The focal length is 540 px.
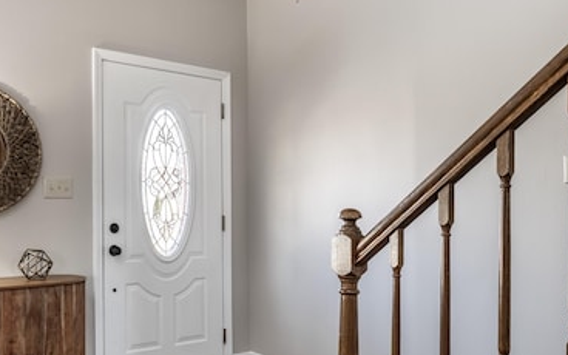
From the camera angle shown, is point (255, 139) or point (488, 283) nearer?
point (488, 283)

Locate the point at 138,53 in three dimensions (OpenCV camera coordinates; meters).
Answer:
(-0.95, -0.80, 3.49)

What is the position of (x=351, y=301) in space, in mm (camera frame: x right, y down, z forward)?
(200, 380, 1670)

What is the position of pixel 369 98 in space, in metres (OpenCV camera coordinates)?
(0.47, -0.44, 3.22)

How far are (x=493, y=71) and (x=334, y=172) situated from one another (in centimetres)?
105

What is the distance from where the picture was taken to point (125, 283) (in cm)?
333

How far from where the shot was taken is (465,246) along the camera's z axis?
2.74 m

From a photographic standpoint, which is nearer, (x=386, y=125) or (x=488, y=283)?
(x=488, y=283)

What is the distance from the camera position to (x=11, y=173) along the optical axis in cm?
289

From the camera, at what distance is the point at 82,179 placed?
3.20 metres

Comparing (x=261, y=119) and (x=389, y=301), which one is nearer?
(x=389, y=301)

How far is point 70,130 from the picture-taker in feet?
10.4

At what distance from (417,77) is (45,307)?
7.40 feet

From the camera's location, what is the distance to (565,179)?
2.40 m

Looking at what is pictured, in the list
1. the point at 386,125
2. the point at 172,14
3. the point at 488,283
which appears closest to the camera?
the point at 488,283

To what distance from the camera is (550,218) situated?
8.09ft

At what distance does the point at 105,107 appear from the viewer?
331 centimetres

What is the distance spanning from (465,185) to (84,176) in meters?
2.13

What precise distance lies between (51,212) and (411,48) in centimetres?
220

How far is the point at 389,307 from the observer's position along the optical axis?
9.92 ft

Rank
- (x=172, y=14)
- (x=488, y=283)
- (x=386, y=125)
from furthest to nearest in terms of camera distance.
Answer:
(x=172, y=14), (x=386, y=125), (x=488, y=283)

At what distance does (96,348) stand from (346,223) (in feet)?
7.09

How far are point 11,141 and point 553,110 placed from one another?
267 cm
